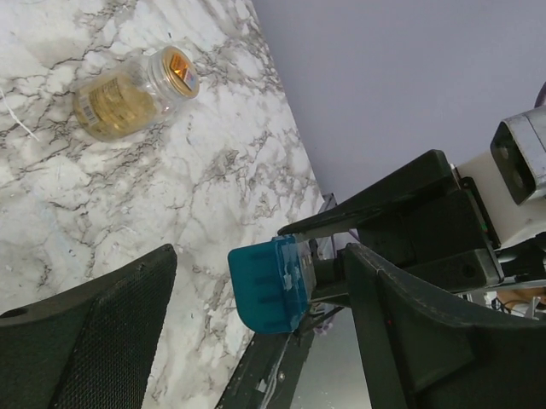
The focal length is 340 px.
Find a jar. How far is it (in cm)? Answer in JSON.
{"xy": [135, 95], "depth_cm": 24.3}
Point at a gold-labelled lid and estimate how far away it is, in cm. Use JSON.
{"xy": [181, 72], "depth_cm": 24.5}
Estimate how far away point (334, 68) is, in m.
0.709
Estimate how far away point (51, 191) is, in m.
0.236
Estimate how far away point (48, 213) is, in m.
0.231
